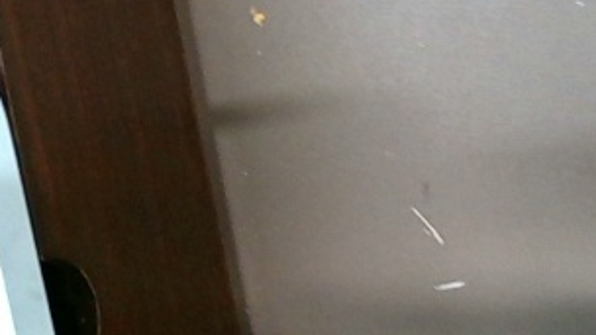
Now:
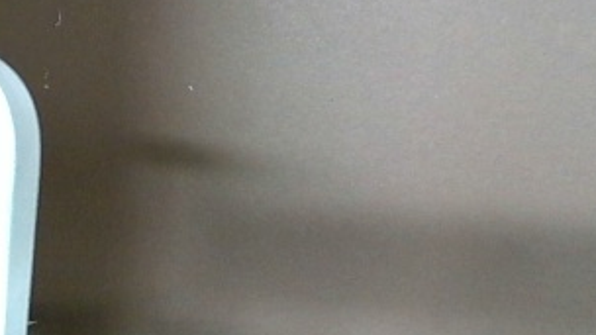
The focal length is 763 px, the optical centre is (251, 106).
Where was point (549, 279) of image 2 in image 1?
out of view
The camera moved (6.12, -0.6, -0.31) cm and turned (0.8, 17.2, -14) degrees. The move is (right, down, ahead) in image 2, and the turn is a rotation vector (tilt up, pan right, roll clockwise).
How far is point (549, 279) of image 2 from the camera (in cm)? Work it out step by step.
In image 1: out of view, so can't triangulate
Depth by eye ≈ 25.3 cm
